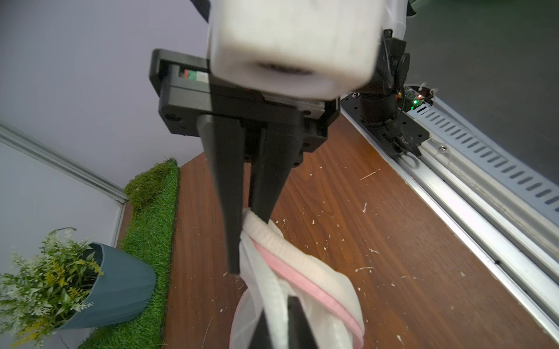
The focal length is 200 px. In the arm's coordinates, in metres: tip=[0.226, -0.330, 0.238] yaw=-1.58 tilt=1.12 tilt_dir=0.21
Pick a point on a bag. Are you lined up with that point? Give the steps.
Bag: pixel (302, 272)
Going straight down, the gripper lands at: (280, 301)
Error right in the image ≈ 0.013 m
Error up in the image ≈ 0.011 m
Image right, in the arm's axes = (cos(yaw), sin(yaw)) = (cos(-1.58), sin(-1.58)) = (-0.009, -1.000)
Image up, in the arm's axes = (-sin(yaw), cos(yaw)) = (1.000, -0.009)
Move = error right × image right + error up × image up = 0.013 × (-0.009, -1.000) + 0.011 × (1.000, -0.009) = (0.011, -0.013) m
Target = tip + move = (0.226, -0.330) + (0.011, -0.013) = (0.237, -0.343) m
Distance to move = √(0.011² + (-0.013)²) = 0.017 m
Lined up (within 0.02 m)? 0.017 < 0.02, so yes
